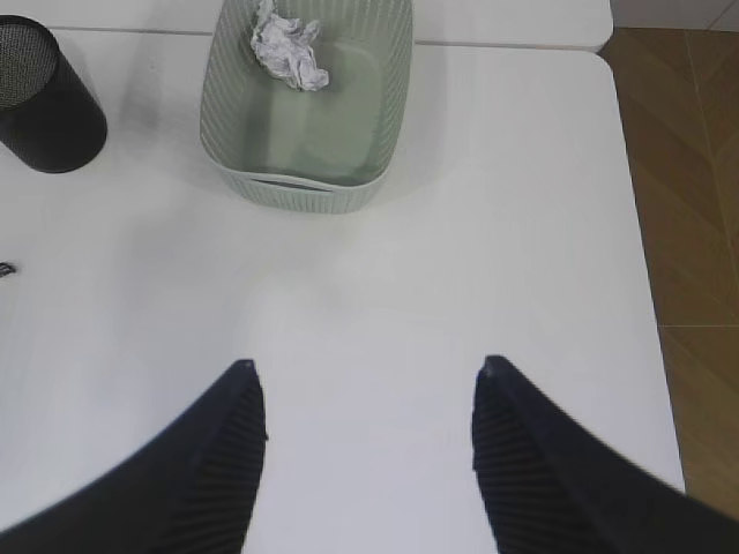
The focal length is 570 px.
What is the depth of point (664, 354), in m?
1.182
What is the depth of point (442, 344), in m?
0.479
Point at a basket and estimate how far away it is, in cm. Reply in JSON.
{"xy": [291, 149], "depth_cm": 52.0}
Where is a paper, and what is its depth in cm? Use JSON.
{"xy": [281, 40], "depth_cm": 48.8}
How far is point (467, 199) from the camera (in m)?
0.520
